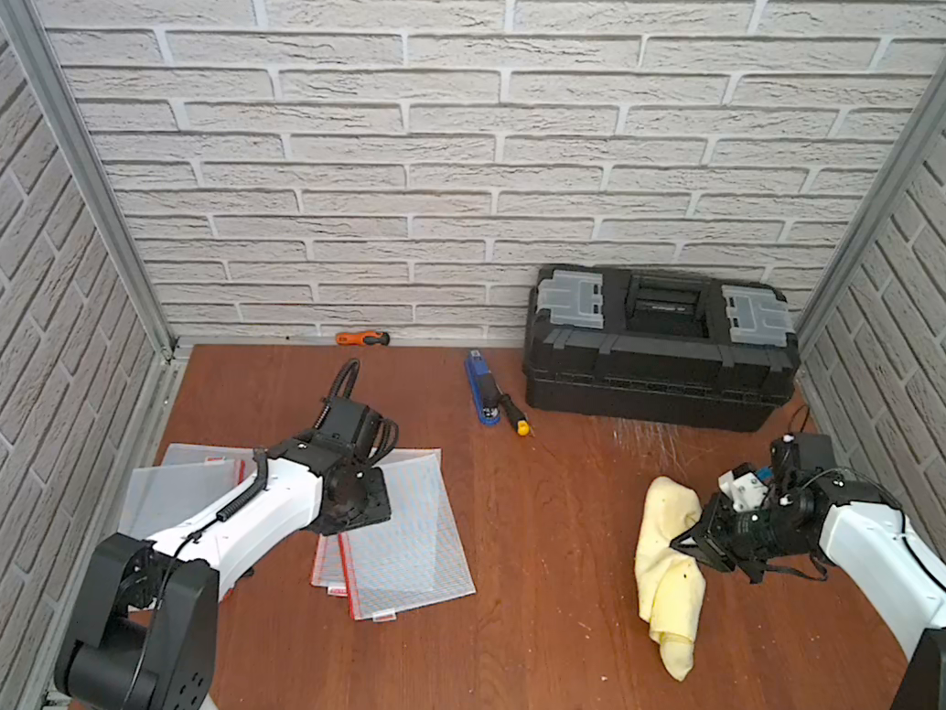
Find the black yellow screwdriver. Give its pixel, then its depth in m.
(521, 425), 1.085 m
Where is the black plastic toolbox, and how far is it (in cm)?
(694, 356), 98.7 cm
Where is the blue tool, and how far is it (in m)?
(488, 400), 1.091 m
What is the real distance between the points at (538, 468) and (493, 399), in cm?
13.5
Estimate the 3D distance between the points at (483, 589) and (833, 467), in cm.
46.5
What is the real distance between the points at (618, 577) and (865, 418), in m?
0.505
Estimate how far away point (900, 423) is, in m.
0.991
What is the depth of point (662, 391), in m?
1.026
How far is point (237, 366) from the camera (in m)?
1.197
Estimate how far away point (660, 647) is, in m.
0.842
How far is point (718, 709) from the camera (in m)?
0.836
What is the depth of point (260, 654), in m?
0.870
